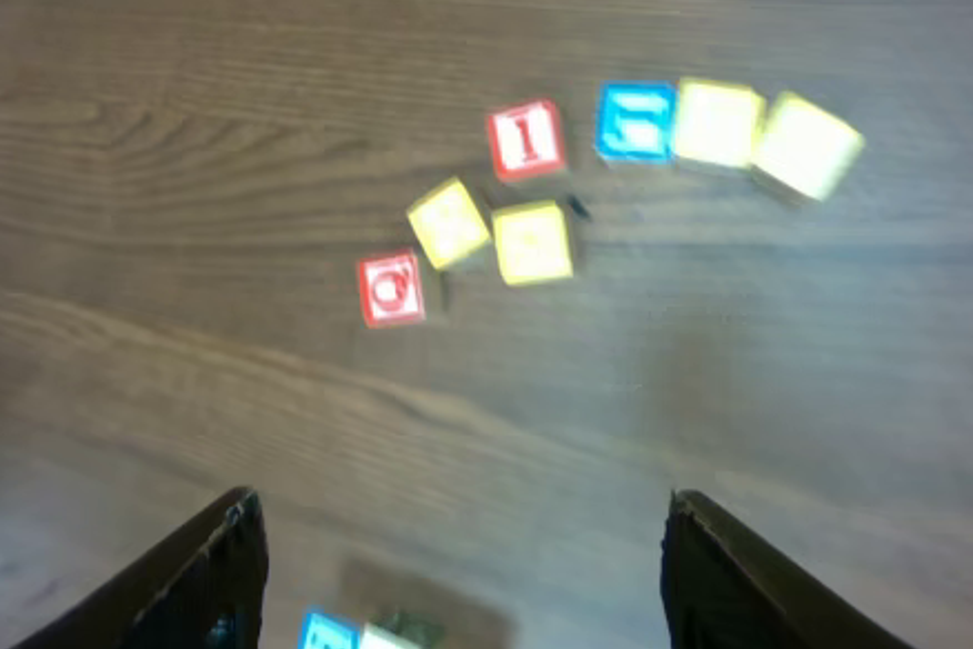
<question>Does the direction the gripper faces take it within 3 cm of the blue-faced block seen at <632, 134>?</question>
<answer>Nope.</answer>
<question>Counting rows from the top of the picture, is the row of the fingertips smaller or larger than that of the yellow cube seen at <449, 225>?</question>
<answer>The row number is larger for the fingertips.</answer>
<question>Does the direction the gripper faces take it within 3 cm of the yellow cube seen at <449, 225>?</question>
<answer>Nope.</answer>
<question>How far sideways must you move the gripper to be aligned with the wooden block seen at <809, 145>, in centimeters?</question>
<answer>Should be 13.1 cm right.</answer>
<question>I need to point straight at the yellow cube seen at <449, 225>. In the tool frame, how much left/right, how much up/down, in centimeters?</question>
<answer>Shift 0.6 cm left and 4.5 cm down.</answer>
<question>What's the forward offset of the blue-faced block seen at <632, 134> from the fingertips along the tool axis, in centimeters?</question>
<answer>The blue-faced block seen at <632, 134>: 21.7 cm.</answer>
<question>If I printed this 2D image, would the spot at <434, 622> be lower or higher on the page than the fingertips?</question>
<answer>In the 2D image, the spot at <434, 622> appears lower than the fingertips.</answer>
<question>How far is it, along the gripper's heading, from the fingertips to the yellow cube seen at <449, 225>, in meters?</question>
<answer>About 0.222 m along the axis.</answer>
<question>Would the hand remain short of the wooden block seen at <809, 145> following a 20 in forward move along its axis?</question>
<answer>Nope.</answer>
